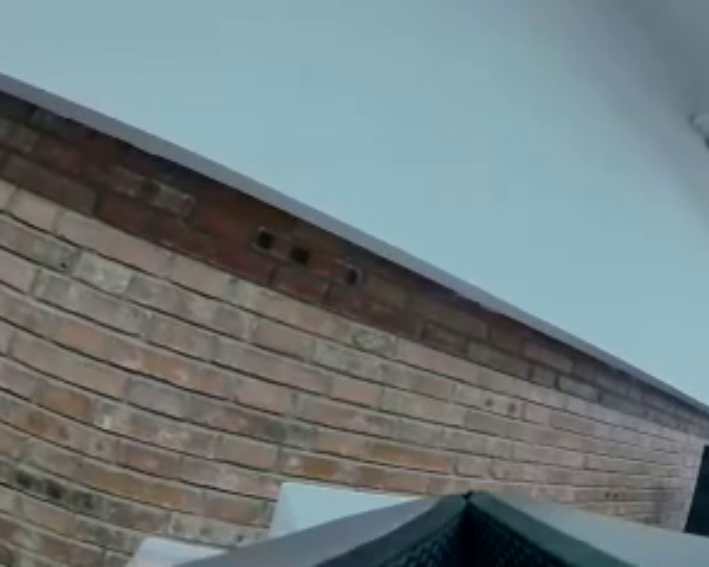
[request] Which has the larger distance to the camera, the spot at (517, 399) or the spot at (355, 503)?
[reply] The spot at (517, 399).
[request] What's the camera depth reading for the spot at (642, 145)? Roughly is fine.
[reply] About 42 inches.
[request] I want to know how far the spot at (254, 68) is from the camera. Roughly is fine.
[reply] About 25 inches.
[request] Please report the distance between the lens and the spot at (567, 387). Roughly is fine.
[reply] About 38 inches.
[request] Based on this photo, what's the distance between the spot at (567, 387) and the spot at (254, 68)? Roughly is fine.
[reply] About 46 inches.
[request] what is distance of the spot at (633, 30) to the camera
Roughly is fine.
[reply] About 47 inches.
